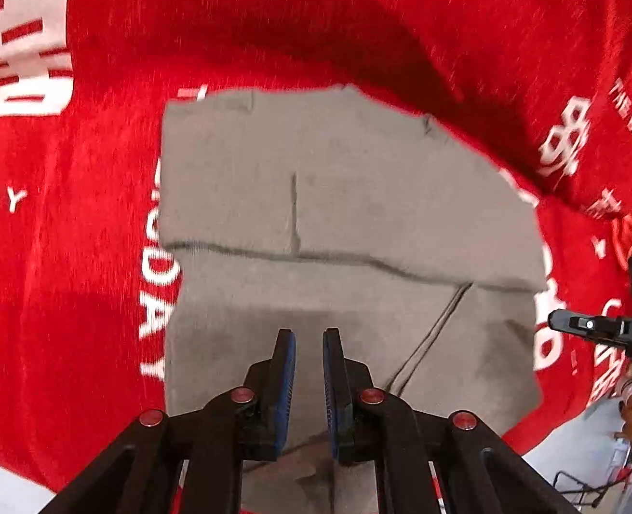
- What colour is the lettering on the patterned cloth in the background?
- The lettering is white.
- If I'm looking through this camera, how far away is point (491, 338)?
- 0.287 meters
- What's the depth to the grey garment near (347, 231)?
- 0.260 meters
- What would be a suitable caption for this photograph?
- Robot gripper above a grey garment on a red blanket
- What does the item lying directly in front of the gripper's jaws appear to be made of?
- Soft fabric
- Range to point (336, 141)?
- 0.301 meters
